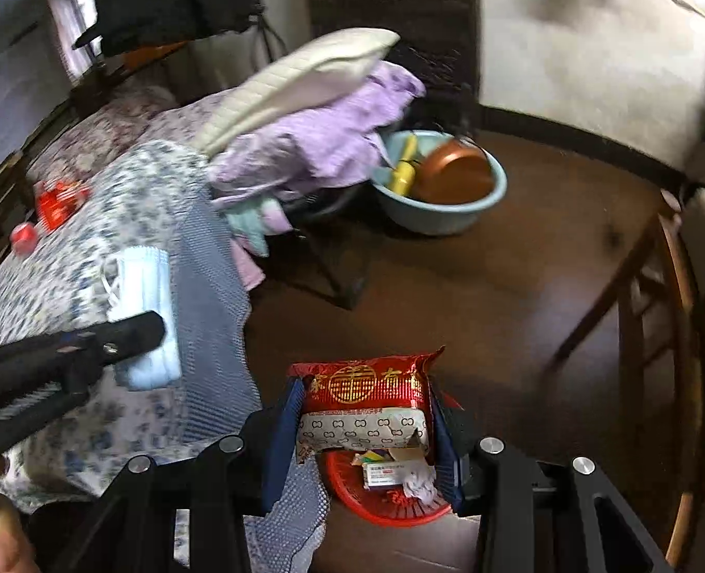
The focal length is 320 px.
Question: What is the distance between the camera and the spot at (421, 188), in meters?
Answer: 0.732 m from the camera.

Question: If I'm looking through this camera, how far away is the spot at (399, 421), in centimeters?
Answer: Somewhere near 9.3 cm.

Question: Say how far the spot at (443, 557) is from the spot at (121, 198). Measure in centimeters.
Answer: Best guess: 74.3 cm.

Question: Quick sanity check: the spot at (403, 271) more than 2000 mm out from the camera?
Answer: Nope

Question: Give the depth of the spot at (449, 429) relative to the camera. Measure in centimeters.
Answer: 8.1 cm, roughly.

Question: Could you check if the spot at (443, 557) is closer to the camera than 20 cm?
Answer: Nope

